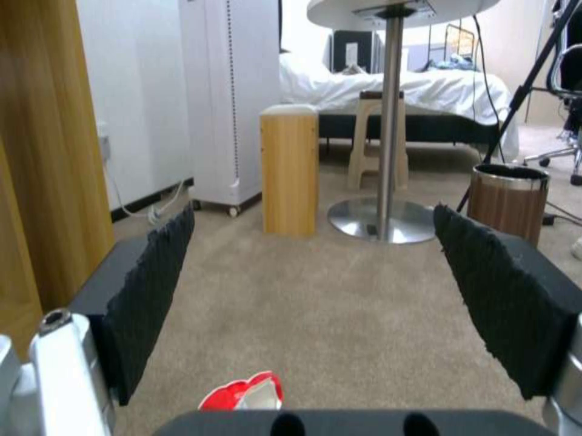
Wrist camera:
Q: quick check: point (94, 58) or point (510, 186) closer to cam?
A: point (510, 186)
B: point (94, 58)
A: A
Q: I want the depth gap: how far behind point (478, 395) is point (254, 184)?
A: 1.8 metres
B: 1.1 metres
A: B
Q: How far back from the lens is point (158, 108)?
A: 1.8 metres
B: 2.5 metres
A: A
Q: Please tell me the depth of point (233, 204) as seen from the camera.
A: 0.9 metres
B: 1.5 metres
C: 0.5 metres
A: B
Q: So how far away from us is point (205, 176) in this picture?
A: 1.5 metres
B: 2.5 metres
C: 3.9 metres
A: A
